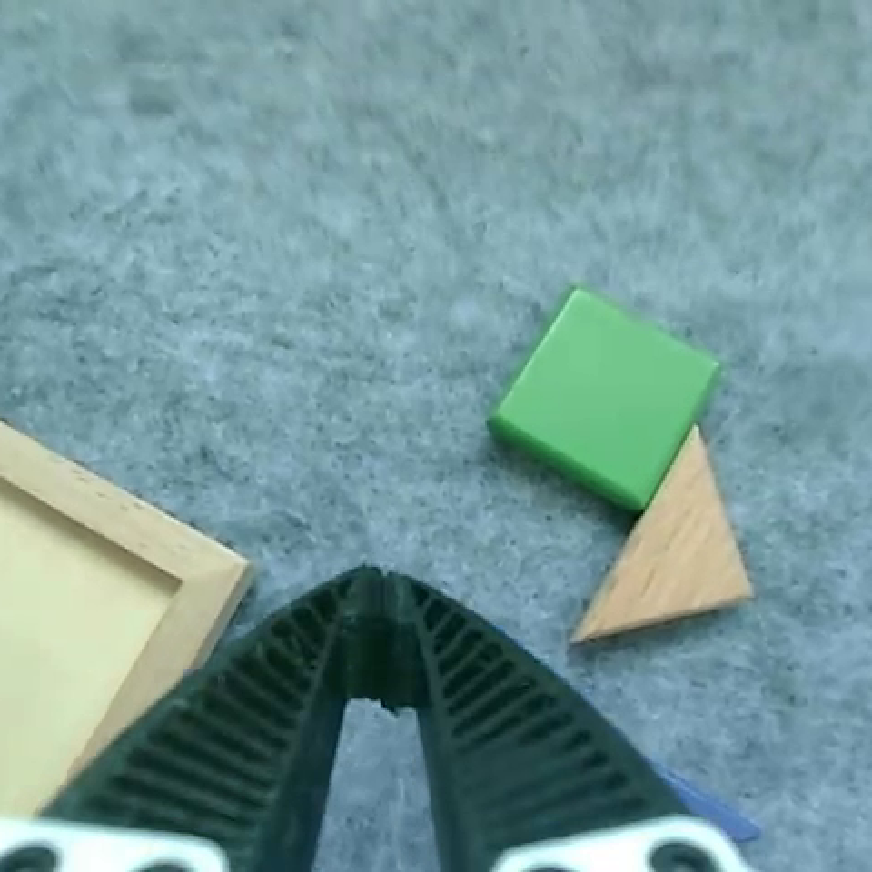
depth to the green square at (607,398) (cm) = 16.4
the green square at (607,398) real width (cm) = 3.4
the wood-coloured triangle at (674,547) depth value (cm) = 15.6
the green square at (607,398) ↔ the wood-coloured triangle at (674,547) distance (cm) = 3.2
